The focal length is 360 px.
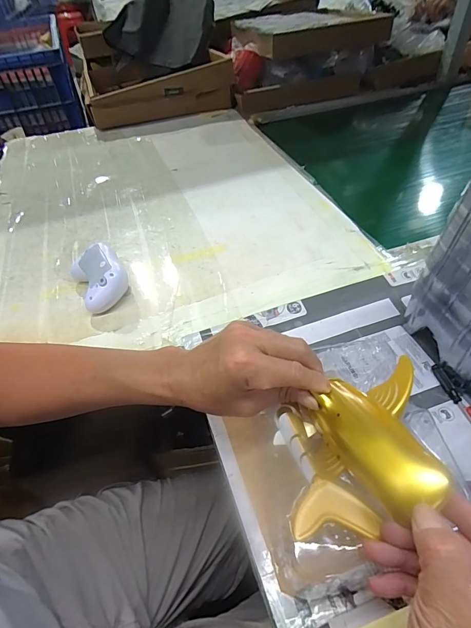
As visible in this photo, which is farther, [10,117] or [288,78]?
[10,117]

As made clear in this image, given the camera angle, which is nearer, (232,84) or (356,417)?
(356,417)

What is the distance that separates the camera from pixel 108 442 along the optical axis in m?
0.96

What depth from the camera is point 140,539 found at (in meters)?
0.49

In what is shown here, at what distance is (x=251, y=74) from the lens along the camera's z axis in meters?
1.04

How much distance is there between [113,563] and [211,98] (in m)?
1.08

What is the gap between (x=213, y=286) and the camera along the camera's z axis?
1.742 ft

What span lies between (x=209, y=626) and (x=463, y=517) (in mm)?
378

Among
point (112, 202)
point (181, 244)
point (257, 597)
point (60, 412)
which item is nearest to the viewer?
point (60, 412)

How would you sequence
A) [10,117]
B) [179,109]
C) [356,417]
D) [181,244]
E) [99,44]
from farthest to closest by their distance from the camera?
[10,117] → [99,44] → [179,109] → [181,244] → [356,417]

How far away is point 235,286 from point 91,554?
39.3 centimetres

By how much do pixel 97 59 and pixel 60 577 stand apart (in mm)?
1403

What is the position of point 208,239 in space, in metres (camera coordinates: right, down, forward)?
(-0.046, -0.126, 0.612)

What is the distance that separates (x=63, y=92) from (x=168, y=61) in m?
0.62

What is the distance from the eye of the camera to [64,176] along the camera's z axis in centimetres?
81.7

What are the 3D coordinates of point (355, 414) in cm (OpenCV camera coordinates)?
(9.8, 8.3, 29.7)

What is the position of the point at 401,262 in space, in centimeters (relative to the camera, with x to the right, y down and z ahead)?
(24.6, -7.6, 53.5)

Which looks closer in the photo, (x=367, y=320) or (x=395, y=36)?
(x=367, y=320)

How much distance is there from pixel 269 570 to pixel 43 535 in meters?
0.33

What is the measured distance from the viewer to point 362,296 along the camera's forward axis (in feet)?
1.62

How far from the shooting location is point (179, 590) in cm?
47.9

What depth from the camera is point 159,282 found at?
0.55 meters

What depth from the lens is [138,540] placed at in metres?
0.49
